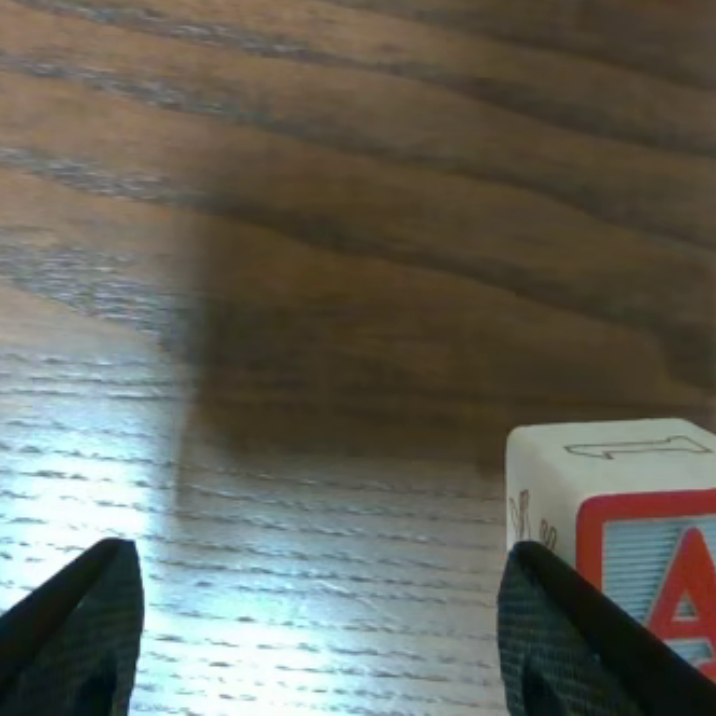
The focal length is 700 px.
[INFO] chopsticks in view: no
